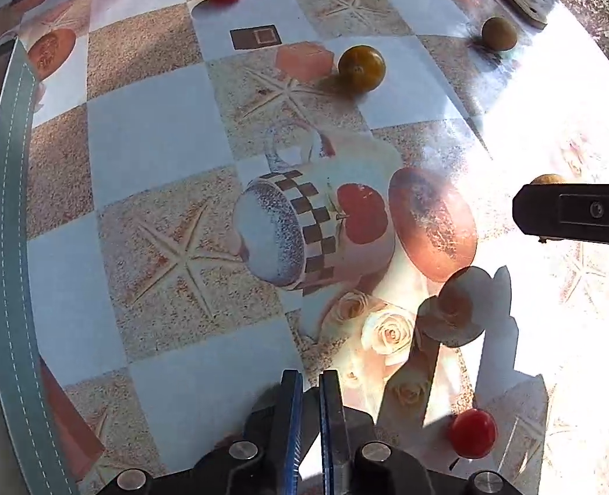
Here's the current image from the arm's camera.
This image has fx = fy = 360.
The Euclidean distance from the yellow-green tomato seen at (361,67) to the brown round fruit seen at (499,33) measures 12.2 centimeters.
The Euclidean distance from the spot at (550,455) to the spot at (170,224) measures 20.6 centimeters.
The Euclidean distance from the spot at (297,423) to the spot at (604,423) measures 18.2 centimeters.
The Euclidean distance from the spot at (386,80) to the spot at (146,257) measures 14.4 centimeters.
